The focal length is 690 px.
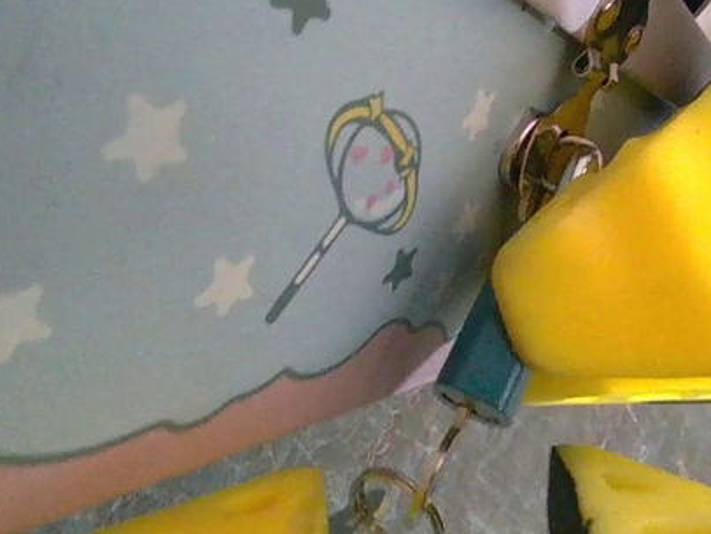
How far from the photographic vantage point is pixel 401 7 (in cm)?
5.9

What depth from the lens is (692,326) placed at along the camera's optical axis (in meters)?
0.073

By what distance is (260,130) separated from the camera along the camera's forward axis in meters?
0.055

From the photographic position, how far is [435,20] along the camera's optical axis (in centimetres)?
6.3

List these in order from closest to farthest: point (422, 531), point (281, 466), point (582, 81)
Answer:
point (582, 81), point (281, 466), point (422, 531)

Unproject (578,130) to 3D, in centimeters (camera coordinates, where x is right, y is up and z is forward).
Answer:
(3.1, 1.9, 9.2)

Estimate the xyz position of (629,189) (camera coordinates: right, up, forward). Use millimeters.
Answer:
(31, 9, 75)

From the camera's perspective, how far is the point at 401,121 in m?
0.066

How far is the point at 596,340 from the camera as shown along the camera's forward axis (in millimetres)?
76

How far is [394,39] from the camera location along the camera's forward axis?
6.0 centimetres

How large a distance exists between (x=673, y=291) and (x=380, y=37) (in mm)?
43

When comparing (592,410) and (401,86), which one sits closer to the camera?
(401,86)

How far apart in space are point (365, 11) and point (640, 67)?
5.9 cm

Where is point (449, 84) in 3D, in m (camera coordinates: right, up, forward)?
(0.010, 0.019, 0.069)

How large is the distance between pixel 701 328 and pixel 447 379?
0.030 m

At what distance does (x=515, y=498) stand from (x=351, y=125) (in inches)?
8.74

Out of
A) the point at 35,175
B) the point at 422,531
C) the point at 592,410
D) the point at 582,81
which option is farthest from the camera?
the point at 592,410

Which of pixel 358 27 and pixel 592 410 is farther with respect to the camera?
pixel 592 410

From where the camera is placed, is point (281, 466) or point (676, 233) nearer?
point (676, 233)

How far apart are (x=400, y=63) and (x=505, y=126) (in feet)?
0.078

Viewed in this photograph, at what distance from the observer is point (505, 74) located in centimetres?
7.6

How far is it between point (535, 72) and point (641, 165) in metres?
0.017

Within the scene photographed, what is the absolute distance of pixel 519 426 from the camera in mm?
269
